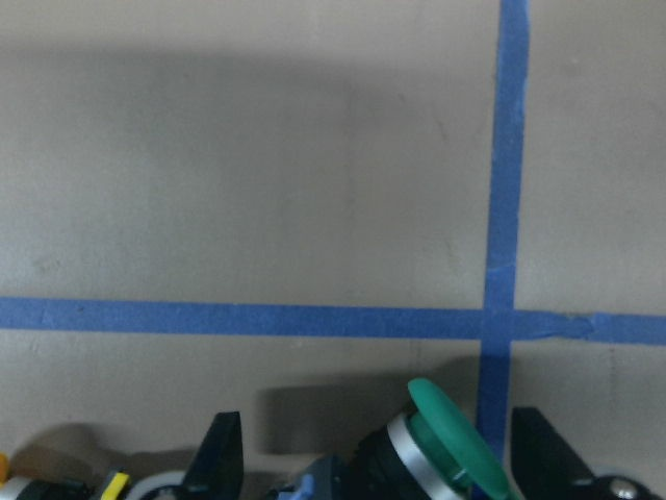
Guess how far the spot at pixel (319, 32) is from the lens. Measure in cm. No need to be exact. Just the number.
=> 15
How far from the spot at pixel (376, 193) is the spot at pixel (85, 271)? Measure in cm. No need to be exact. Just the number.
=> 9
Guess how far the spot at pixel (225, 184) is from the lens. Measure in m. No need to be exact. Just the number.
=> 0.15
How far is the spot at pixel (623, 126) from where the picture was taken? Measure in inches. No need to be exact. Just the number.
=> 6
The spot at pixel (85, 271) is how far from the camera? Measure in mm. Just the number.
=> 152
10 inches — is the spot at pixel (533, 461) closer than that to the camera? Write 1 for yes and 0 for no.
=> 1
